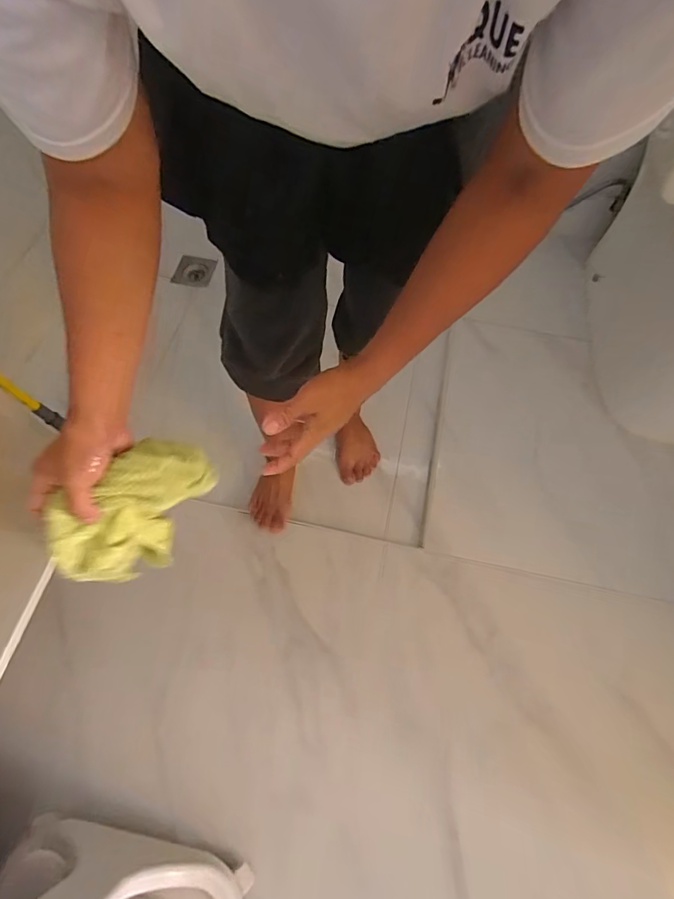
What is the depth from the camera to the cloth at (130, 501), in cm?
44.0
